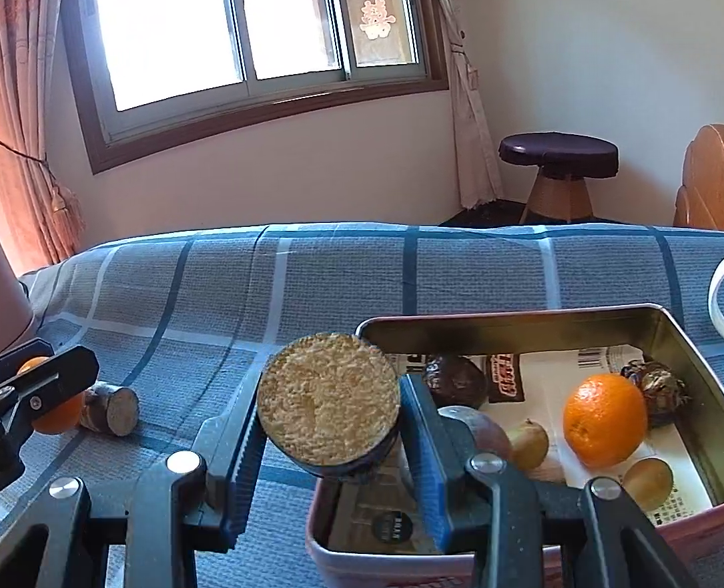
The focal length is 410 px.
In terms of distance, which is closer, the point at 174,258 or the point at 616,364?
the point at 616,364

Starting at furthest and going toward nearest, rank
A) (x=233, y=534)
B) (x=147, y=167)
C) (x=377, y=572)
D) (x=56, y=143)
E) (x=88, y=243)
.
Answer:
(x=147, y=167)
(x=88, y=243)
(x=56, y=143)
(x=377, y=572)
(x=233, y=534)

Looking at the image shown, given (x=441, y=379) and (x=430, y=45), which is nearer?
(x=441, y=379)

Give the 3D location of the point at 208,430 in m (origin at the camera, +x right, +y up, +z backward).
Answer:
(-0.036, -0.033, -0.090)

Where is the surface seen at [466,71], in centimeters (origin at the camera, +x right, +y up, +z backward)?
(59.8, 121.6, -198.0)

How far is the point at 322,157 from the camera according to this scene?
5.131ft

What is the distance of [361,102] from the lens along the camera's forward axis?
64.37 inches

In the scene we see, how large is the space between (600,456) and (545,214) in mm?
1902

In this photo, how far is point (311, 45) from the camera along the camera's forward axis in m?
1.486

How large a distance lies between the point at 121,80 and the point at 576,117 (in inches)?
87.04

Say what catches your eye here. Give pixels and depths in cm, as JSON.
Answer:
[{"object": "stool", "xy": [557, 173], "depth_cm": 168.9}]

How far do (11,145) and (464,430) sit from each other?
3.672 ft

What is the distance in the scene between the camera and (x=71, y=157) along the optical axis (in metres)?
0.872

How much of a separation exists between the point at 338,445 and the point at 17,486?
25.4 cm

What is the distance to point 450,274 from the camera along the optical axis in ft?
0.969

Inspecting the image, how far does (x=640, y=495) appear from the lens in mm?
142

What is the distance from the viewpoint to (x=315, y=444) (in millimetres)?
92

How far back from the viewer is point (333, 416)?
96mm
